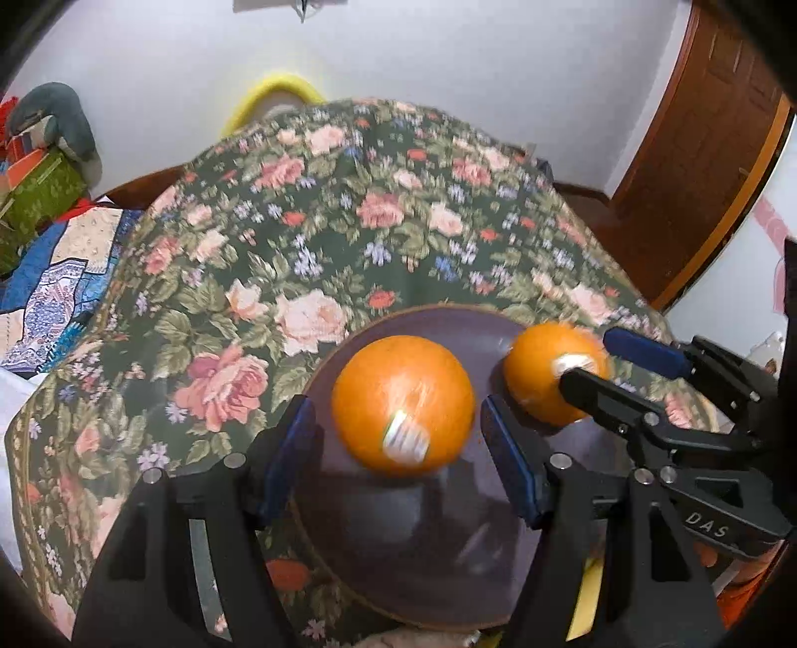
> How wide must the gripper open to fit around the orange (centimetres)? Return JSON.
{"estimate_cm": 6.1}
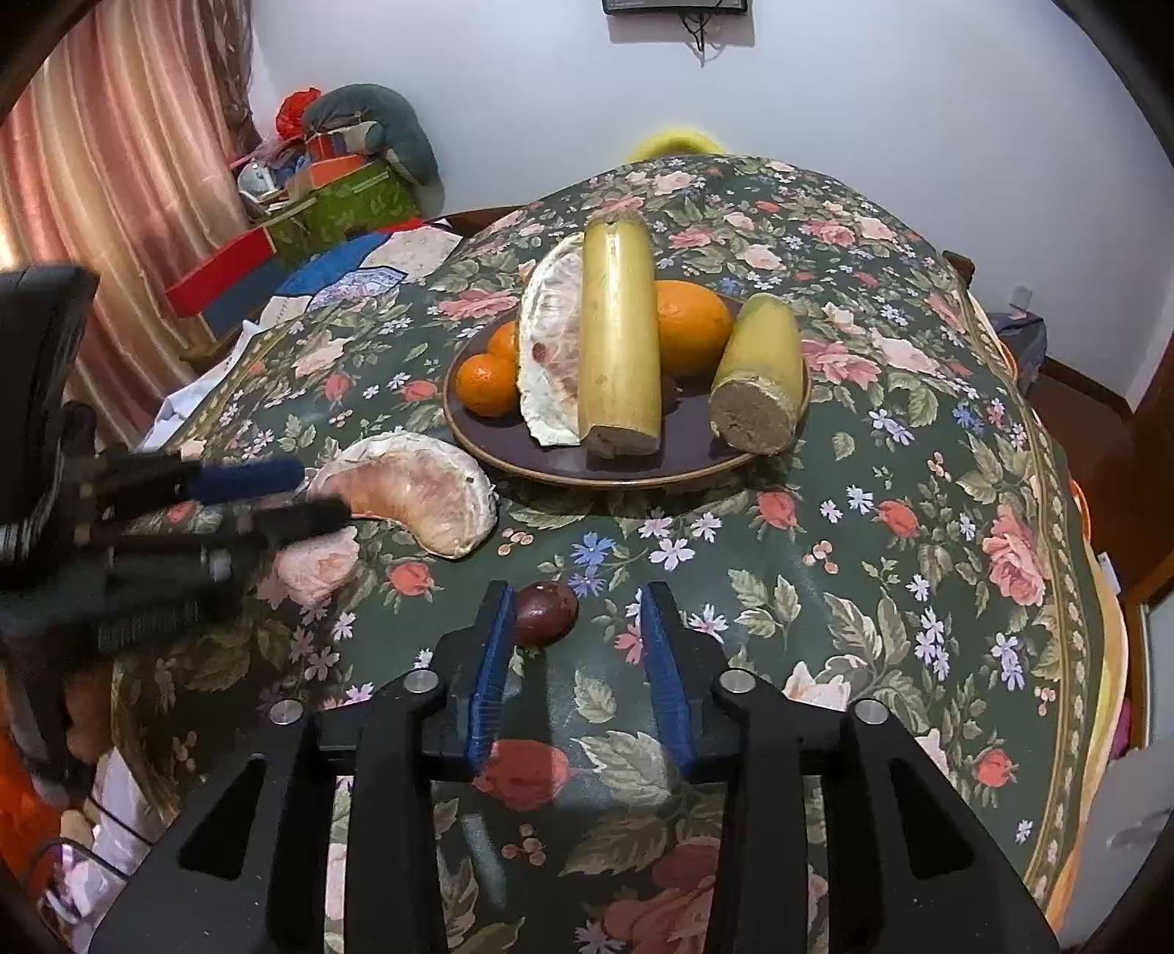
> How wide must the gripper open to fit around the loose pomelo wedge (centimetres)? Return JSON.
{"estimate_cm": 4.2}
